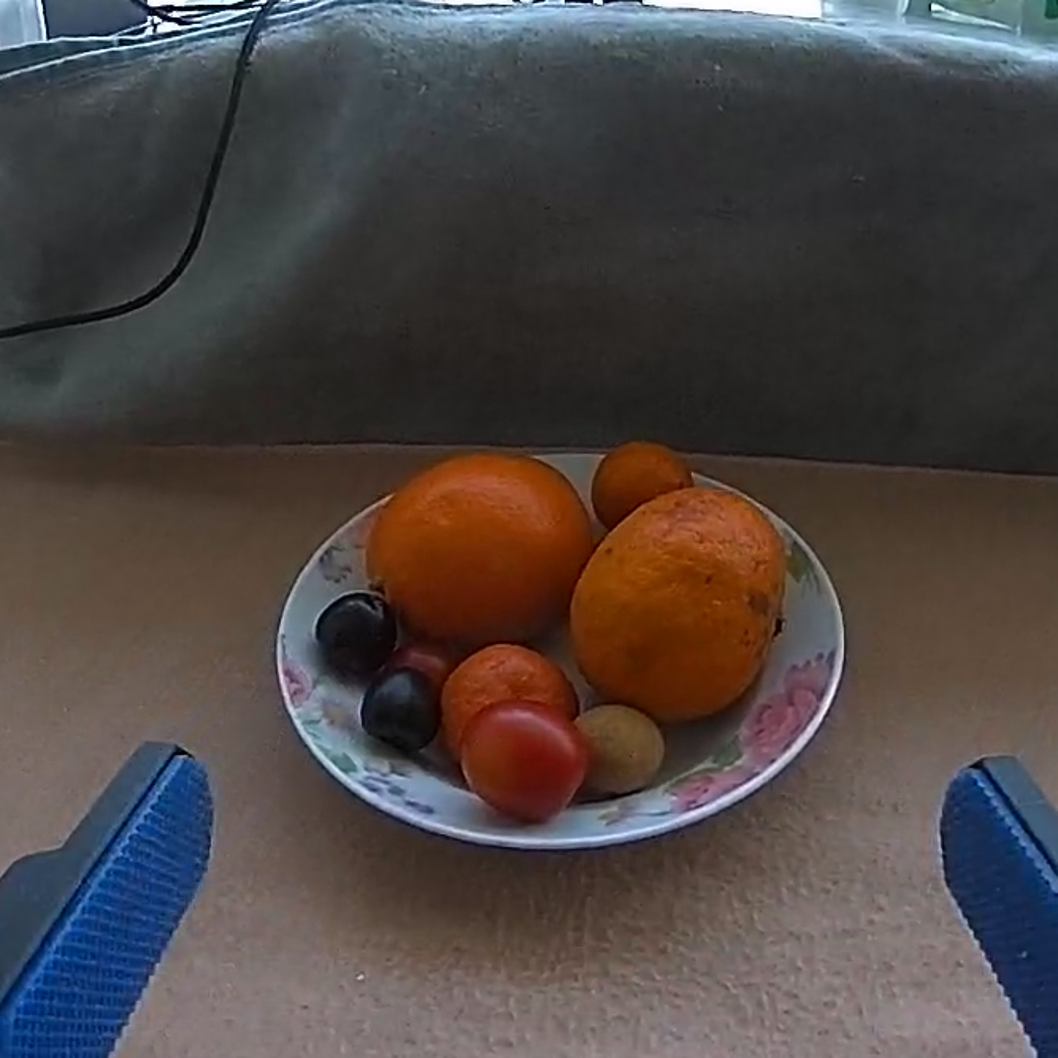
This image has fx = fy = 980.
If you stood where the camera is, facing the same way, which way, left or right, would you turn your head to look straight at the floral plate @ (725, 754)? right
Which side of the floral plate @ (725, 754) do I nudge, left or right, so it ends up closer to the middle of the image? right
